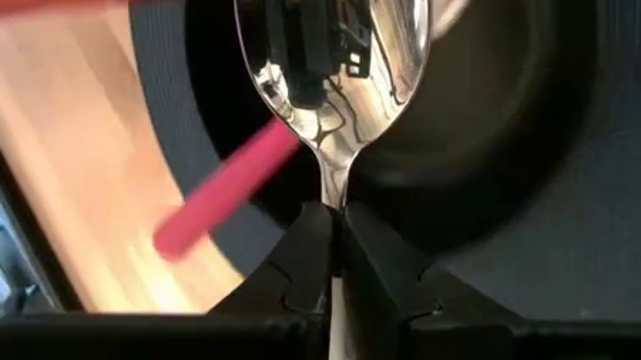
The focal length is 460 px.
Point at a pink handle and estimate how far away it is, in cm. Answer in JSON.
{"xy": [224, 192], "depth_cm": 20.5}
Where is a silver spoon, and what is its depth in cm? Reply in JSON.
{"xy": [331, 0], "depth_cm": 10.5}
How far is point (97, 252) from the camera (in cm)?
45.2
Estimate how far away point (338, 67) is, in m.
0.110
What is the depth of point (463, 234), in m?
0.214
